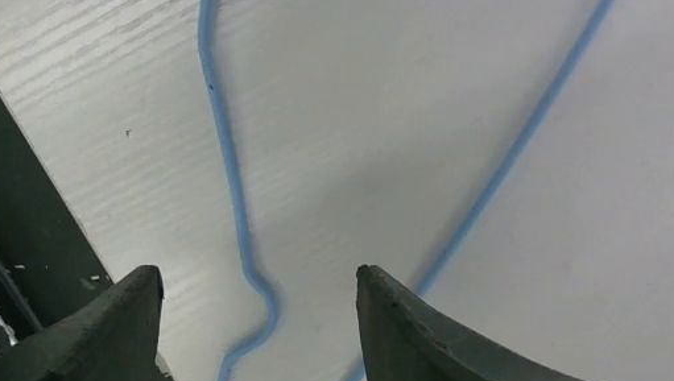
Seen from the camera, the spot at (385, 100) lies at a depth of 202 mm.
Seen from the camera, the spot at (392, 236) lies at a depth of 212 mm.
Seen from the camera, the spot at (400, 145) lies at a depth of 206 mm.
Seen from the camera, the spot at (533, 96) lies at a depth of 209 mm.
